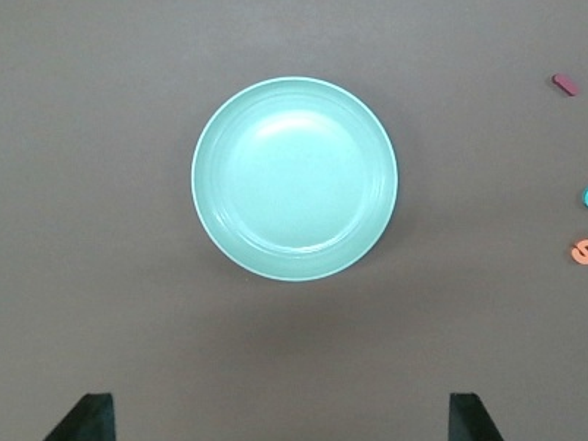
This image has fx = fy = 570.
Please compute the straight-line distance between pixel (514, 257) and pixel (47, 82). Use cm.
Around 49.9 cm, point to point.
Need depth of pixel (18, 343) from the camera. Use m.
Around 0.609 m.
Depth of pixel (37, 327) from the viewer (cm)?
About 60.5 cm from the camera.
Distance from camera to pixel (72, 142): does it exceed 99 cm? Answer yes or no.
No.
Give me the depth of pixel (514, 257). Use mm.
The depth is 572 mm.
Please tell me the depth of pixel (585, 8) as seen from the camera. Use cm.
Approximately 52.5 cm.
